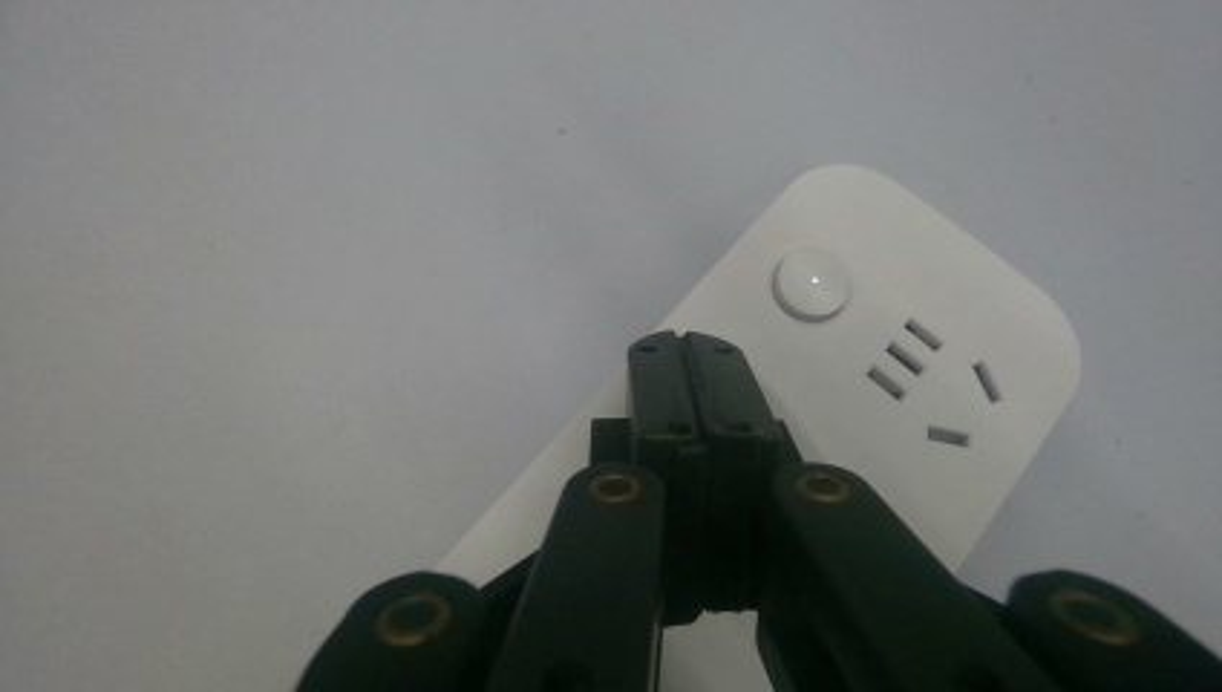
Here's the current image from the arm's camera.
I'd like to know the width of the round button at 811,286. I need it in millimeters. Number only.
14
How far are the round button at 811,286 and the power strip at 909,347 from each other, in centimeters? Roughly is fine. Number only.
2
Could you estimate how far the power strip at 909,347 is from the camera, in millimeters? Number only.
118
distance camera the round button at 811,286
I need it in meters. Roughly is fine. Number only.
0.12
